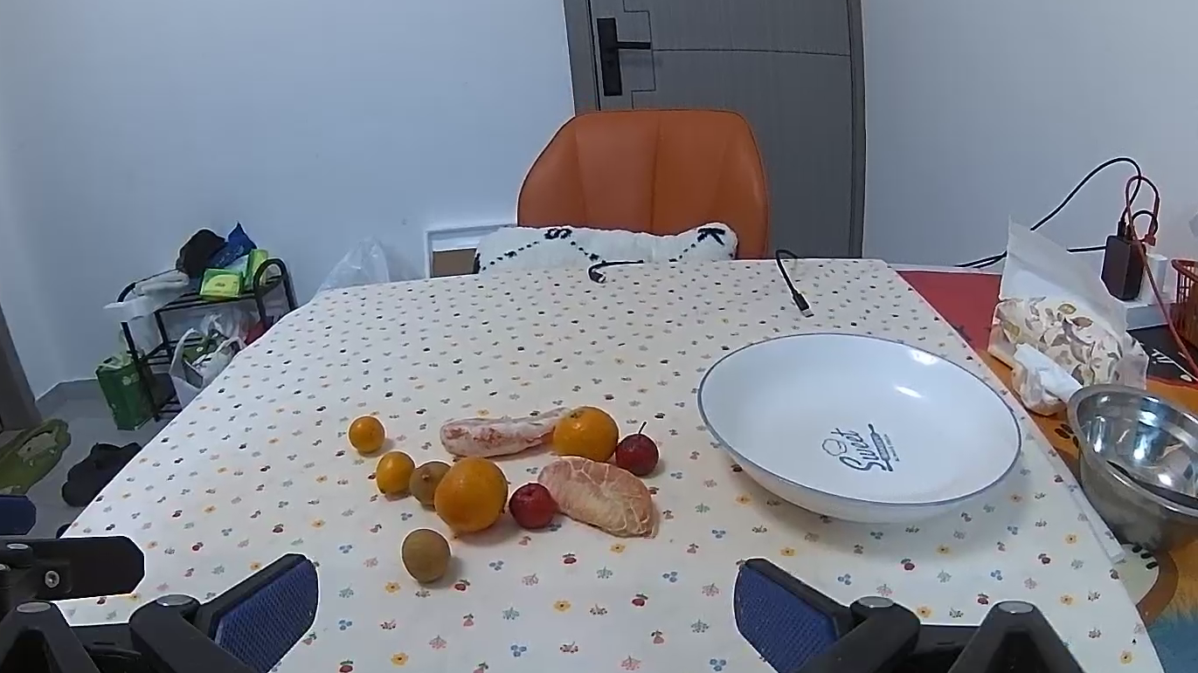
### Would swinging the camera right bring the white dish at (x=855, y=426) closer to the middle of the image?
A) yes B) no
A) yes

### If the white dish at (x=855, y=426) swapped spots with whatever lies at the centre of the frame, would the white dish at (x=855, y=426) head right or left?
A) right B) left
B) left

